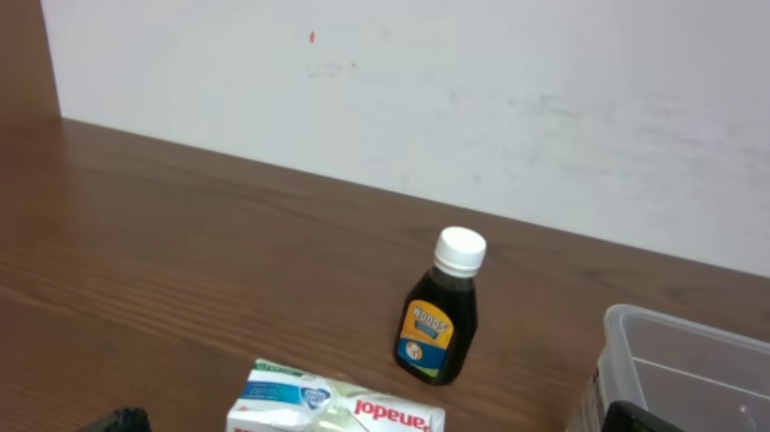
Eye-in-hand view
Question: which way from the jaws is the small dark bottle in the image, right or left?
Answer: Right.

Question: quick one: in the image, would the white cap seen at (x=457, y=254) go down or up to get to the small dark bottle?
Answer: Down.

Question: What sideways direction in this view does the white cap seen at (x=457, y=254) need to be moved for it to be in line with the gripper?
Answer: Left.

